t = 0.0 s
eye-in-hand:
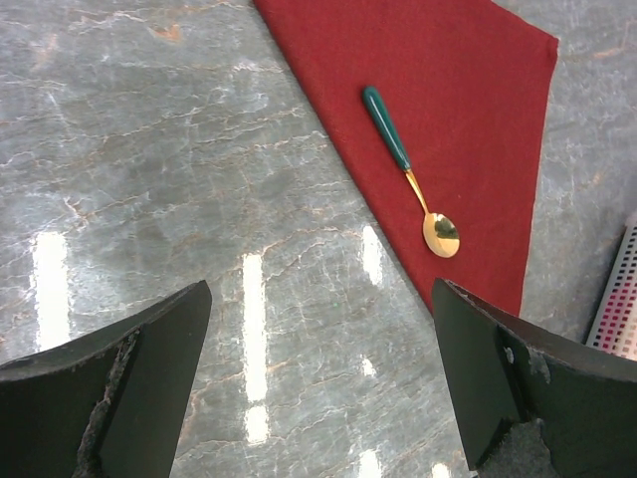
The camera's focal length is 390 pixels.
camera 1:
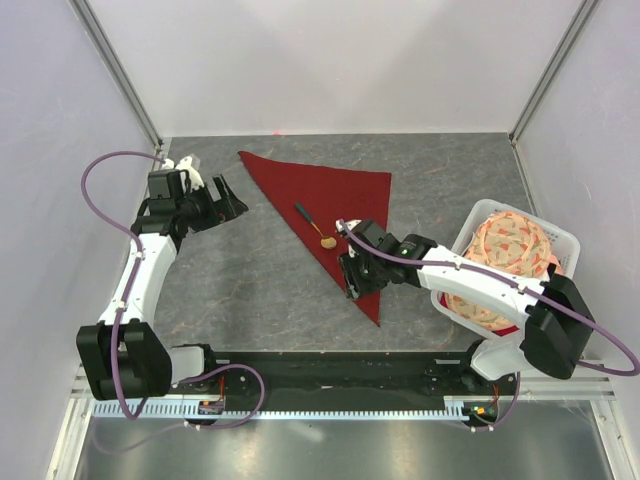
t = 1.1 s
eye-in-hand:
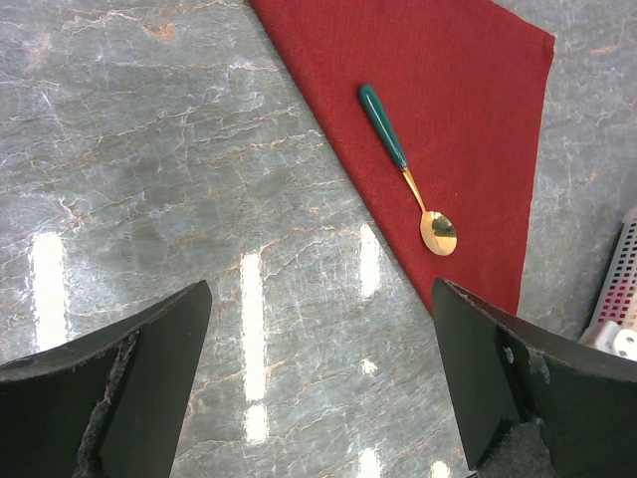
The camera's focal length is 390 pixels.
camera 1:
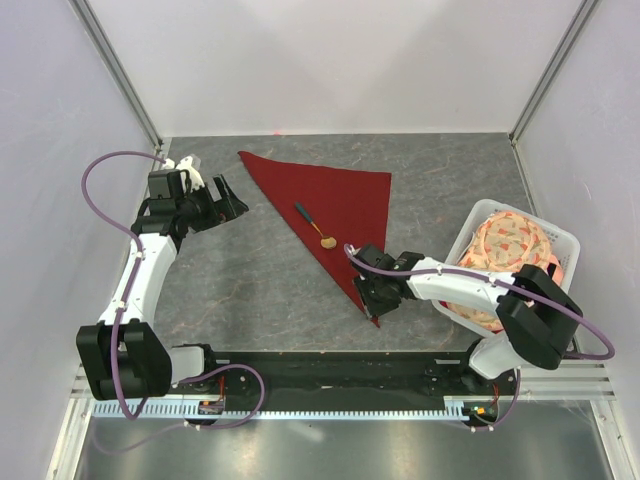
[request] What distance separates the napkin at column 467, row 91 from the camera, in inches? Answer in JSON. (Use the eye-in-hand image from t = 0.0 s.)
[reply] {"result_in": 16.4}
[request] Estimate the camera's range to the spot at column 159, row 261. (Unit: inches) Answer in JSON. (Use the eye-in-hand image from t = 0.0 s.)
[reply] {"result_in": 11.1}
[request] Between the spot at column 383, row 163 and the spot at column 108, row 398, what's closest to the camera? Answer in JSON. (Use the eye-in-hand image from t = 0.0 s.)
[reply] {"result": "spot at column 108, row 398"}
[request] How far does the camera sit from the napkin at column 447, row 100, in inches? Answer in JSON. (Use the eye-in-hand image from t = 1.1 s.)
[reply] {"result_in": 15.9}
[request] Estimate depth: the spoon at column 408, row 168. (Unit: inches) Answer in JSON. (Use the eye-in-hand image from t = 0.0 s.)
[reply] {"result_in": 14.7}
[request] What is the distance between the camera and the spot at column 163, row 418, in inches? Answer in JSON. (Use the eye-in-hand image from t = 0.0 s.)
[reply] {"result_in": 4.1}
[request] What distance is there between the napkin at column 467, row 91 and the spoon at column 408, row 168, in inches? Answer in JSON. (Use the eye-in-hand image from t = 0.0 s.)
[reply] {"result_in": 4.9}
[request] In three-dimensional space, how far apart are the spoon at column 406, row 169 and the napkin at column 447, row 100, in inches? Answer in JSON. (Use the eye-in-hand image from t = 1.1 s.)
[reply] {"result_in": 3.8}
